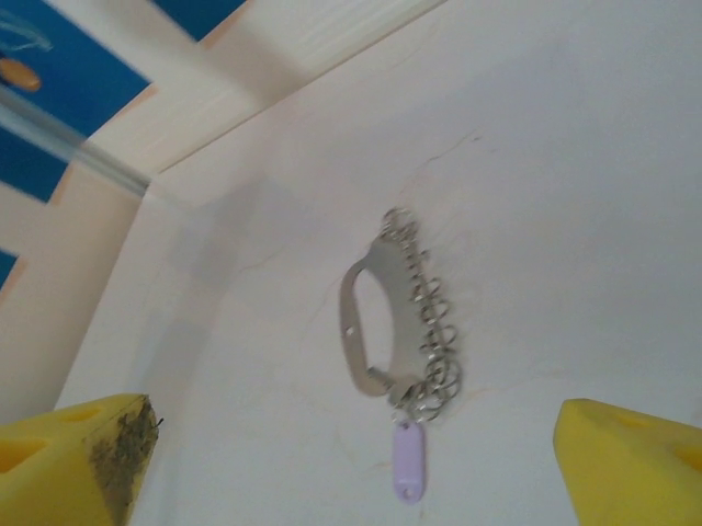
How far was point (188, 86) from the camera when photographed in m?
0.67

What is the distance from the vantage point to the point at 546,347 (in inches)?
9.97

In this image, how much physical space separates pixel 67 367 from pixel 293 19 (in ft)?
2.25

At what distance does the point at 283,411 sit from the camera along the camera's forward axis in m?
0.36

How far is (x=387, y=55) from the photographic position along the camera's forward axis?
1.679 feet

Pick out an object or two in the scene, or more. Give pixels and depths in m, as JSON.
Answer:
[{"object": "lilac key", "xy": [406, 461], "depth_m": 0.276}]

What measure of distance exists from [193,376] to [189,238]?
24.1 cm

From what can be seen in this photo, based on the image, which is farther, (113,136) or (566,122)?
(113,136)

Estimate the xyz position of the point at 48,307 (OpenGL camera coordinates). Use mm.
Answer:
(-526, -78, -749)

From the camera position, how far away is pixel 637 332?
0.23m

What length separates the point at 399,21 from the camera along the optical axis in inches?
20.95

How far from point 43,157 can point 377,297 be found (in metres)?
0.77

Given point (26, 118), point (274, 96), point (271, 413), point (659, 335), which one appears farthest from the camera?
point (26, 118)

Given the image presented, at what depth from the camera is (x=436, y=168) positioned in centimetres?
37.8

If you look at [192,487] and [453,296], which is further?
[192,487]

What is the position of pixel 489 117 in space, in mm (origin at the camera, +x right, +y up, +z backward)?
(119, 123, -363)

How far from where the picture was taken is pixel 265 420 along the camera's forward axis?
372mm

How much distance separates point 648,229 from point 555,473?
0.15 meters
